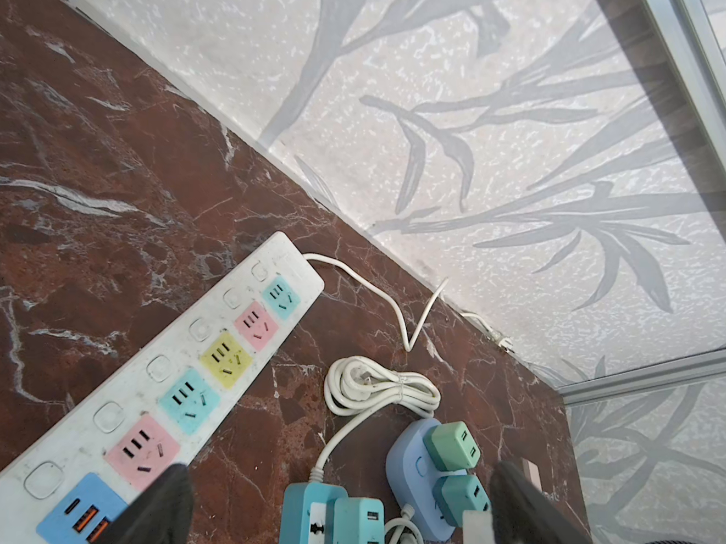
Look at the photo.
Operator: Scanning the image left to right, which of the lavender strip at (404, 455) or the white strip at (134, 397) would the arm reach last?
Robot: the lavender strip
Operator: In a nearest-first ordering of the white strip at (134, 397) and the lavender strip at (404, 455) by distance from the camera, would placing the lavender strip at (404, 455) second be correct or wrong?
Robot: correct
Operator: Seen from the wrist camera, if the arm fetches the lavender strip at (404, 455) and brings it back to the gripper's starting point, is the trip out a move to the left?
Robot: no
